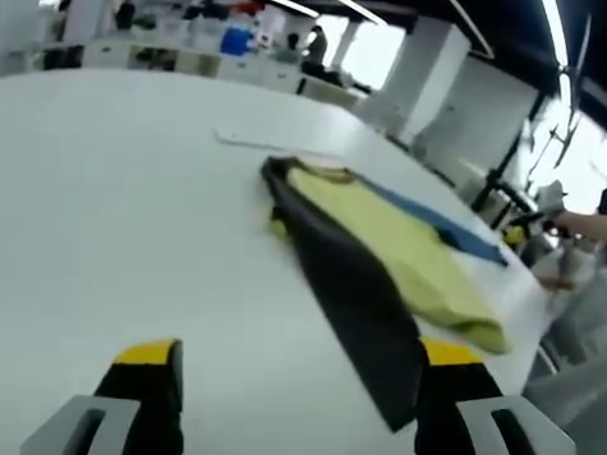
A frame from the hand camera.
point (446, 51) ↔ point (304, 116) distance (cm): 404.2
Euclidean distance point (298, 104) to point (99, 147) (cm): 77.3
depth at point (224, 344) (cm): 17.9
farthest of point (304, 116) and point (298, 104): point (298, 104)
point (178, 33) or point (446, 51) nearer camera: point (178, 33)
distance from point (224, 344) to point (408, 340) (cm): 18.0
